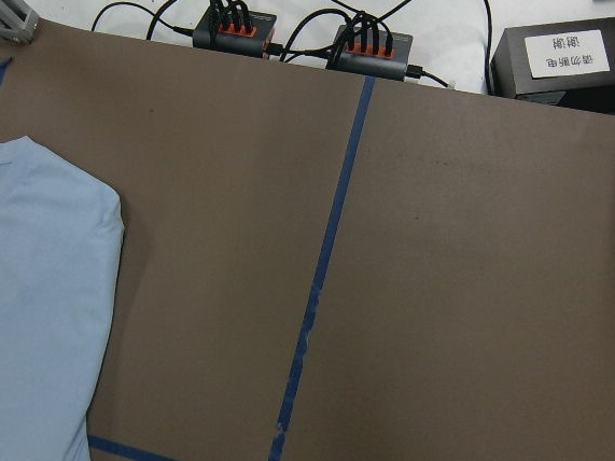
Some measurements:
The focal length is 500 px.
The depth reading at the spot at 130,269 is four hundred ninety millimetres.
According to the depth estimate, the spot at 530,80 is five hundred nineteen millimetres from the camera.
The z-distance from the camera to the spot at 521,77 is five hundred twenty-one millimetres.
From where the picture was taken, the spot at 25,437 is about four hundred sixty millimetres away.
